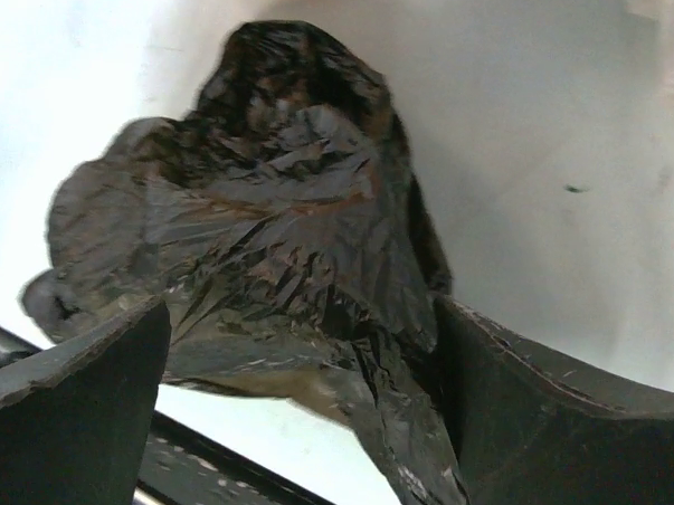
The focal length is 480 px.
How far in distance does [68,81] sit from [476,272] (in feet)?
1.47

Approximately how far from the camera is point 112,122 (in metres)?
0.45

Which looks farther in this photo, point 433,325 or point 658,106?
point 658,106

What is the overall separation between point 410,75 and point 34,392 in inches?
13.31

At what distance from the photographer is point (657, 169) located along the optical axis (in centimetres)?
29.9

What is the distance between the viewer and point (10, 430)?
2.56 inches

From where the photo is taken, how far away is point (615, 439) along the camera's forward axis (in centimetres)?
6.4

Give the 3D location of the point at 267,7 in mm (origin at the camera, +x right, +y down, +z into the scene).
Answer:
(-60, -210, 407)

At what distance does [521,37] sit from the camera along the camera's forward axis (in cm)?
33.3

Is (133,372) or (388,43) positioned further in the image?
(388,43)

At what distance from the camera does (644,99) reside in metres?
0.30

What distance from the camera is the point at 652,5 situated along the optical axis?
273 mm

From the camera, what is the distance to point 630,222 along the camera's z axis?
300 mm

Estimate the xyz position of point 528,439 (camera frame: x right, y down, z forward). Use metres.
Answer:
(0.034, 0.033, 0.088)

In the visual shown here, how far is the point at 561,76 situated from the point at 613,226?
0.336 ft

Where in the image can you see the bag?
(268, 205)

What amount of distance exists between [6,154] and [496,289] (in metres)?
0.52

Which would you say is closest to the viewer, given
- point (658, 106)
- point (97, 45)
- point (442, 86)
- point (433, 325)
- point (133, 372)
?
point (133, 372)
